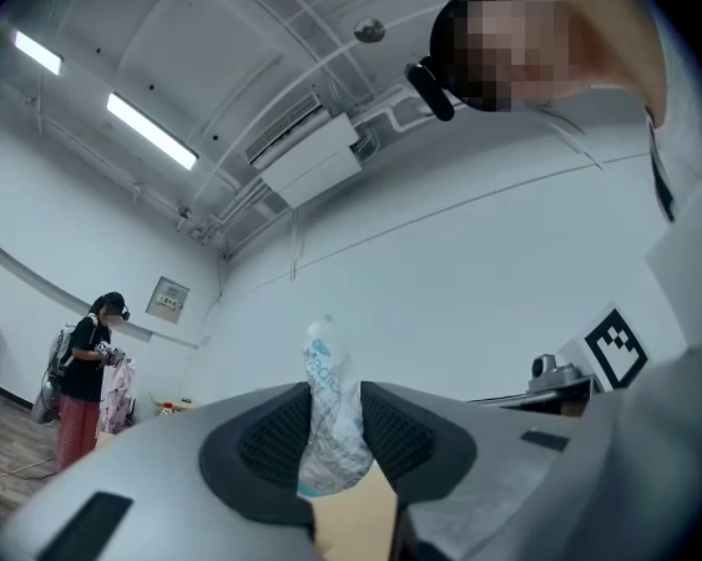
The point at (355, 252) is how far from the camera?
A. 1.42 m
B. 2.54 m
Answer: A. 1.42 m
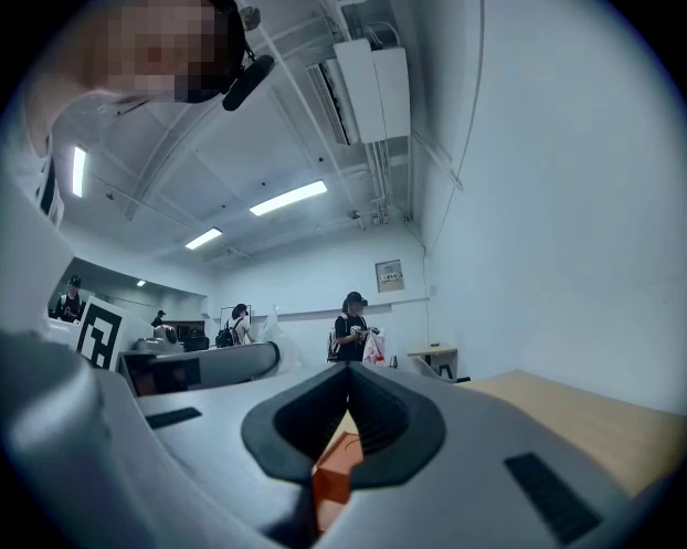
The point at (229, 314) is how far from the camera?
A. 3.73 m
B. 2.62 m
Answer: A. 3.73 m
